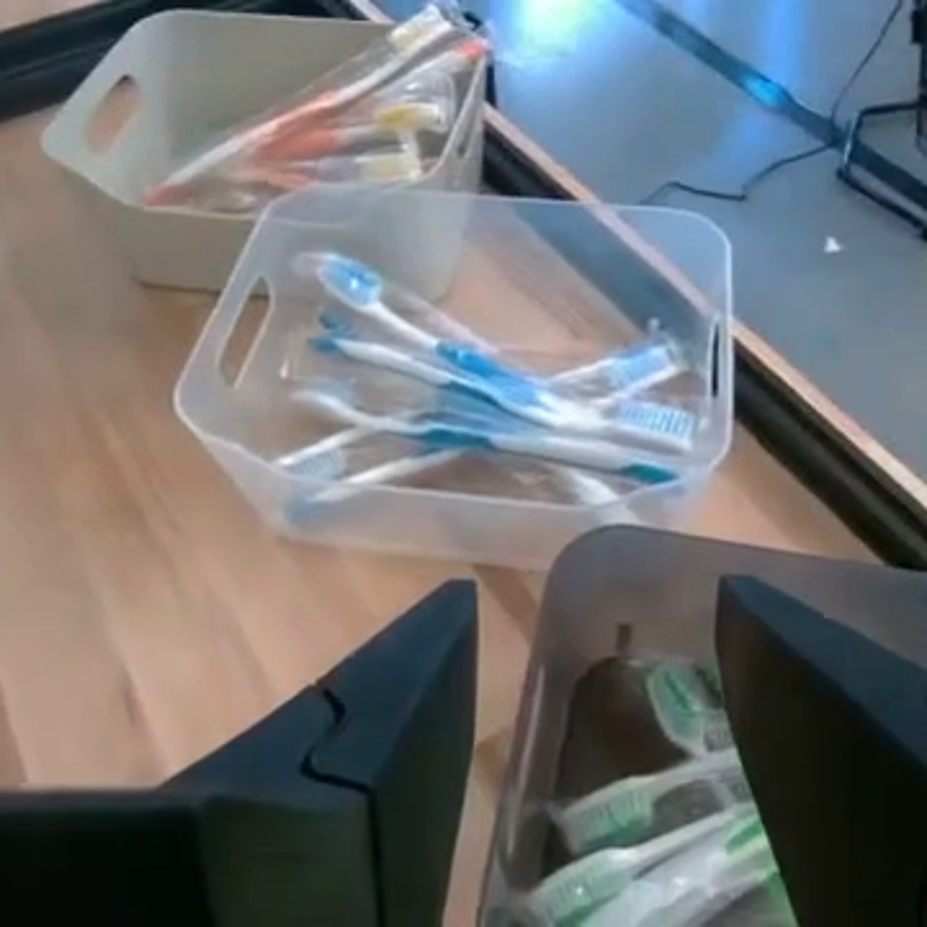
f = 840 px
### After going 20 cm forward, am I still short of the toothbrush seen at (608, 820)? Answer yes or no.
No

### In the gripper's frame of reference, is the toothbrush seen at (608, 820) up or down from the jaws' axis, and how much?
Down: 14.0 cm

